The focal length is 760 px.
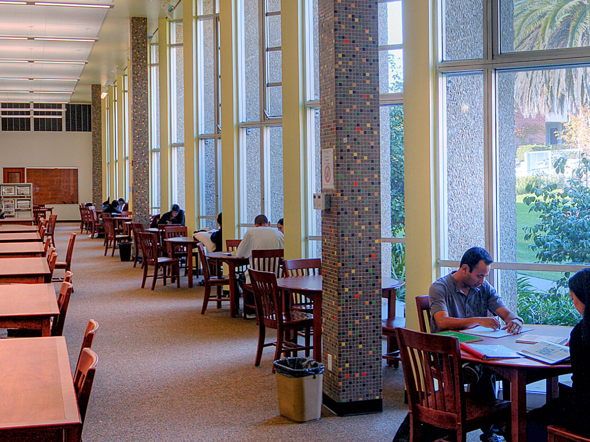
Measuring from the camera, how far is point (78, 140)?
99.0ft

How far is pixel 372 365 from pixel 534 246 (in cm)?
140

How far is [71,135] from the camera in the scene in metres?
30.1

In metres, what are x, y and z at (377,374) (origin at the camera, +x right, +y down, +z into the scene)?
(0.53, 0.99, 4.83)

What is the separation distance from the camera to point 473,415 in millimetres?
3426

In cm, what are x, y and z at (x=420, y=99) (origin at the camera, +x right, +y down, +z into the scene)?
(92, -89, 556)

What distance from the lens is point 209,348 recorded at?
6.77m

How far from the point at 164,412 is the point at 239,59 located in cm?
604

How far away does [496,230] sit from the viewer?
5282mm

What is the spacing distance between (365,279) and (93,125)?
24.9 metres

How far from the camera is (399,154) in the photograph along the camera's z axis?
6643 mm

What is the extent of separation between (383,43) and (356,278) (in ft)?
9.24

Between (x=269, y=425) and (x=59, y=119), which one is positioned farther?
(x=59, y=119)

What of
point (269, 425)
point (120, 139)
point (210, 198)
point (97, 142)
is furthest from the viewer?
point (97, 142)

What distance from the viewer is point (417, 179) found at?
222 inches

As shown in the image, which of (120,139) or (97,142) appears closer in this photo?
(120,139)

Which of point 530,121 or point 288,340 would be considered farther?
point 288,340

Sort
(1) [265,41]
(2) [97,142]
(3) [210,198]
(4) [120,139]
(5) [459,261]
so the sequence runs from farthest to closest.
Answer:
(2) [97,142] → (4) [120,139] → (3) [210,198] → (1) [265,41] → (5) [459,261]

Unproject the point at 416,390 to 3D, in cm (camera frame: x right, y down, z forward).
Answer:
(58, 81, 357)

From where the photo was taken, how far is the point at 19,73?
20.3 metres

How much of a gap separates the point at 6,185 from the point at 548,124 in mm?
20782

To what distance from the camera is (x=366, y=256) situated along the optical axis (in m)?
4.82

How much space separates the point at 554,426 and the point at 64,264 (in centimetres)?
553
